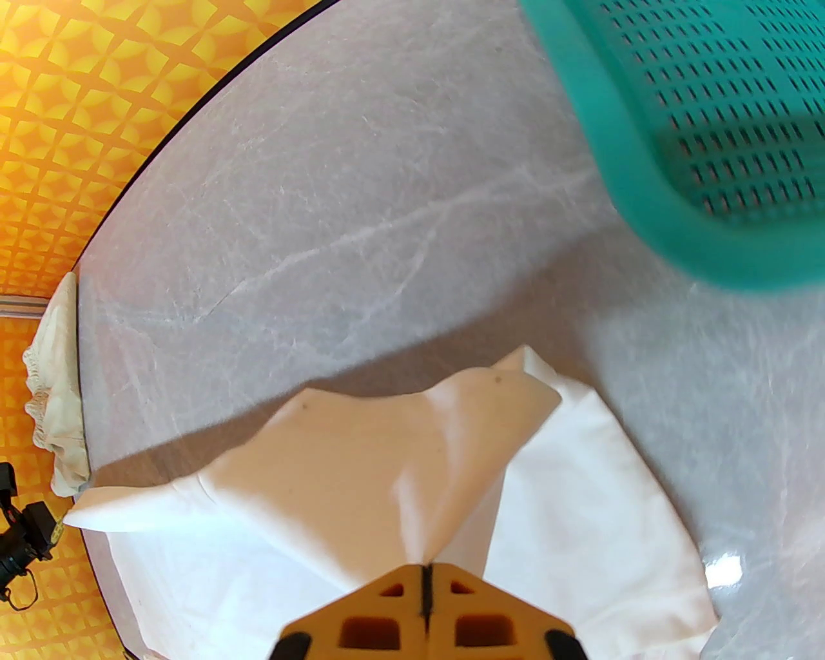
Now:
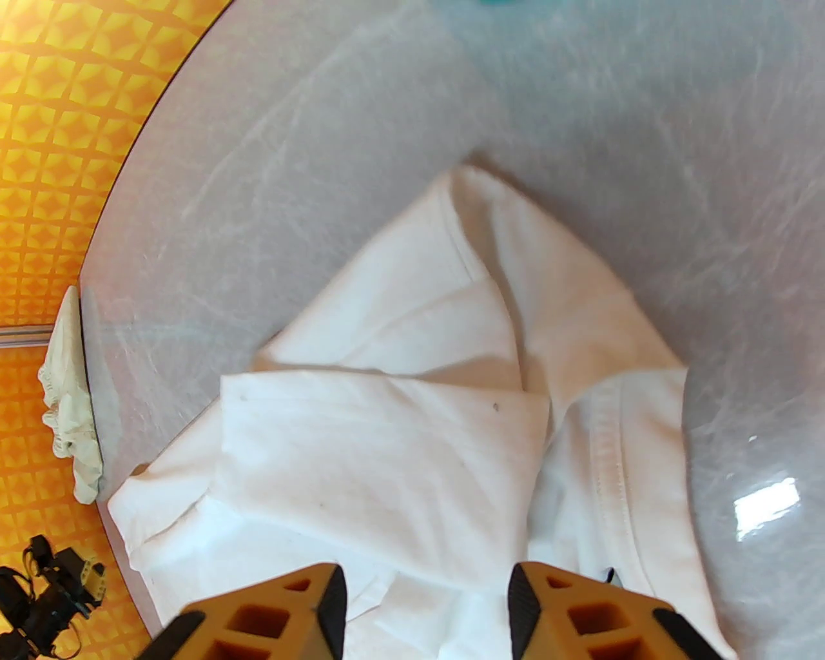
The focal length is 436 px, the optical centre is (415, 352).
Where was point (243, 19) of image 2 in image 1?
[339, 46]
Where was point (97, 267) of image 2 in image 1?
[104, 269]
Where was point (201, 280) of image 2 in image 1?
[261, 386]
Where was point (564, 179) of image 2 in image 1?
[700, 477]
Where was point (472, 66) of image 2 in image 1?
[657, 311]
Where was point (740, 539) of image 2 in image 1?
out of view
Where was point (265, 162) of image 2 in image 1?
[368, 291]
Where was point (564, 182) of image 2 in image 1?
[699, 480]
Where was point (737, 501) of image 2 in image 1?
out of view
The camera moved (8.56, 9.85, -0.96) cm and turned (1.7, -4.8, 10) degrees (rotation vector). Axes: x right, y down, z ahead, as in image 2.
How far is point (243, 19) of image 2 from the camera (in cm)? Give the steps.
In image 1: (339, 46)
Lens distortion: too large to triangulate
Estimated depth ≈ 27.5 cm
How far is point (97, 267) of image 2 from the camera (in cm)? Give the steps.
In image 1: (104, 269)
Lens distortion: too large to triangulate
Estimated depth ≈ 48.8 cm
